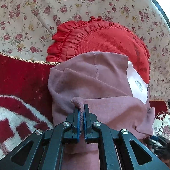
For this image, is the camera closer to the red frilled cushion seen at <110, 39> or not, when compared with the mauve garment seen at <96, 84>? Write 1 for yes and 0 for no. 0
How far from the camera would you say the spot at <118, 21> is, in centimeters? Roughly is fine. 26
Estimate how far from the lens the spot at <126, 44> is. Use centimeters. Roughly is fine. 20
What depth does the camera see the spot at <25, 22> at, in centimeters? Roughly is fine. 19
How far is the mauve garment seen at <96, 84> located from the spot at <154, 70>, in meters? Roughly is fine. 0.50
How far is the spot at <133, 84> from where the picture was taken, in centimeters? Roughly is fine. 21
